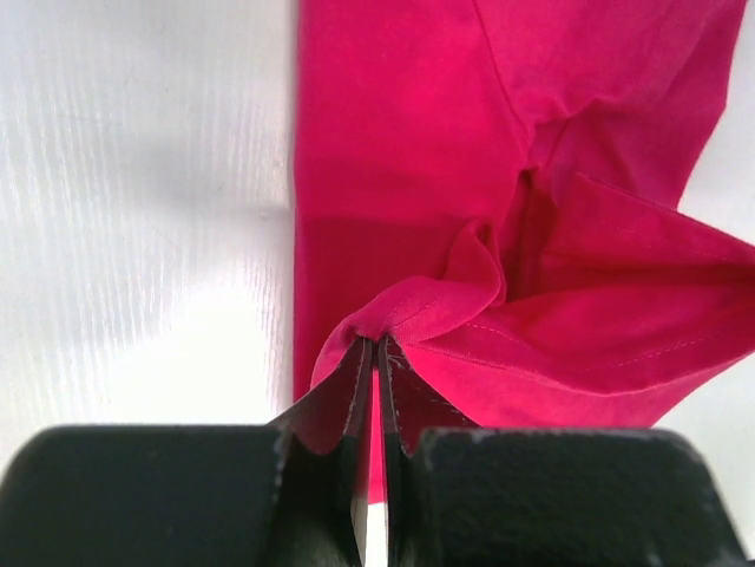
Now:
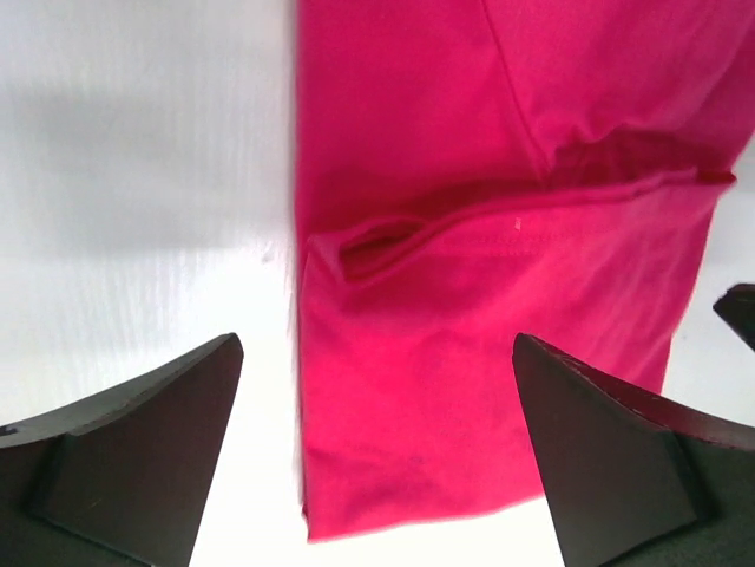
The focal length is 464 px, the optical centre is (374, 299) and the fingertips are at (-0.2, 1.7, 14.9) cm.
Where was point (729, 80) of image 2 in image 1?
[694, 63]
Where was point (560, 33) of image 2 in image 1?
[539, 17]
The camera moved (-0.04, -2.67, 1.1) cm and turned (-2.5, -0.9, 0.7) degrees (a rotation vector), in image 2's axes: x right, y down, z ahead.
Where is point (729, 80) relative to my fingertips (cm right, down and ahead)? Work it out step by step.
Same point in image 1: (694, 63)
Lens distortion: small
Corrected for the turn = (694, 63) rotated by (2.5, 0.9, -0.7) degrees = (710, 30)
Disparity in y = 30 - 80 = -50 px
Pixels from centre = 30 - 299 = -269 px
Depth = (focal length * move down - pixels from centre * move ahead) / disparity = (464 * (-2.67) - (-269) * 1.1) / (-50) = (-1238.88 - (-295.9)) / (-50) = -942.98 / (-50) = 18.9 cm
Right of the camera ~ 15.0 cm
Down from the camera ~ -9.3 cm
Offset = (right, down, depth) - fingertips = (15.0, -9.3, 18.9) - (-0.2, 1.7, 14.9) = (15.2, -11.0, 4.0) cm
If I closed now, would that point be between the fingertips? no
